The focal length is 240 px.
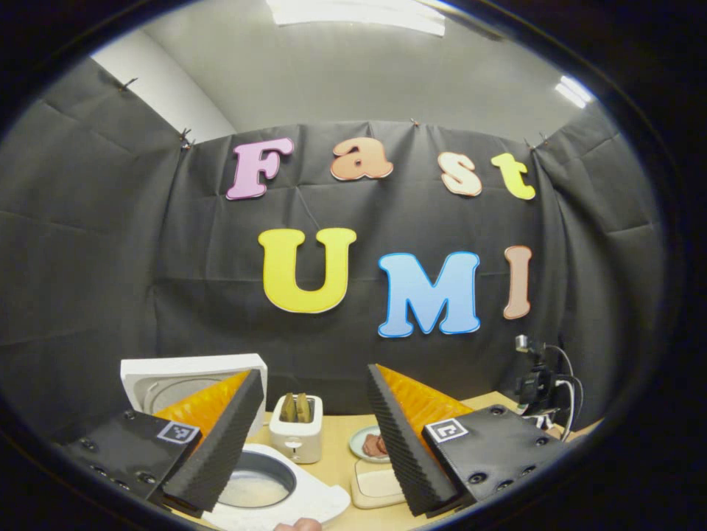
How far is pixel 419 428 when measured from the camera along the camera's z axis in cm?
7.7

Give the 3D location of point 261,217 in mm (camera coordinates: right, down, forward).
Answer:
(-341, -207, 823)

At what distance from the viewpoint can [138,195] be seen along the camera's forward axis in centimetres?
63.6

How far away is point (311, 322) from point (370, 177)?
25.36 inches

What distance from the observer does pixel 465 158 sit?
2.750 ft

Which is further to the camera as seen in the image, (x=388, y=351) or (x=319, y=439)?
(x=388, y=351)

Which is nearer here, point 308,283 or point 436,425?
point 436,425

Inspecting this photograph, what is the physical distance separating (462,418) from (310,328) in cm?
72.1

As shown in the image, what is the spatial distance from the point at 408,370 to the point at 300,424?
16.76 inches

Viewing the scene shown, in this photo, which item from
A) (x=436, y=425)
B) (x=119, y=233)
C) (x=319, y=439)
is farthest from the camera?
(x=119, y=233)

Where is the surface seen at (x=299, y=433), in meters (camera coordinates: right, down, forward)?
(-0.105, 0.455, 0.416)

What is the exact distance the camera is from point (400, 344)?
2.443ft

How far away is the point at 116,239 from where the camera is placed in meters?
0.530

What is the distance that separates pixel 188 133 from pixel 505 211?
1.737 m

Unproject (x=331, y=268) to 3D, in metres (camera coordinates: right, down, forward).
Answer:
(-0.074, 0.010, 0.777)

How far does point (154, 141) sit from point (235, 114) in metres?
1.909

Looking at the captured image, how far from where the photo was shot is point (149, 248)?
0.714 m

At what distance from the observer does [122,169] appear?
0.515 metres

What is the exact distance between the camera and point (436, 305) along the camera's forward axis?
0.748 metres

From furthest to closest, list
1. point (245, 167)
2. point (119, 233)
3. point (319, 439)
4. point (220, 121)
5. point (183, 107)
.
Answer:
point (220, 121) > point (183, 107) > point (245, 167) > point (119, 233) > point (319, 439)

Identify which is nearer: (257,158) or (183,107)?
(257,158)

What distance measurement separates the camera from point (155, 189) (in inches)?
29.07

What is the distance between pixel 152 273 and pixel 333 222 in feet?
2.635
